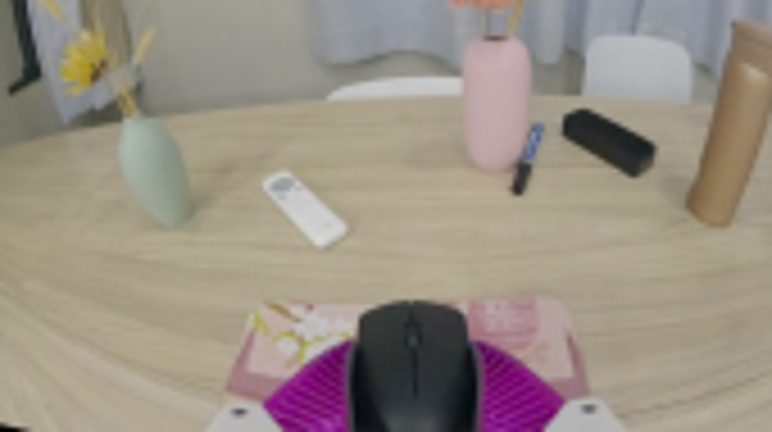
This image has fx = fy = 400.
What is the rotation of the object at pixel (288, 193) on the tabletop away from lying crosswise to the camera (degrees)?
53 deg
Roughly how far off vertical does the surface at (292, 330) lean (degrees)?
89 deg
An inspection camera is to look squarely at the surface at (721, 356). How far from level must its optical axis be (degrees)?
90 deg
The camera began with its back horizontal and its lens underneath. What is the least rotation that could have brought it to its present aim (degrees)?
50 deg
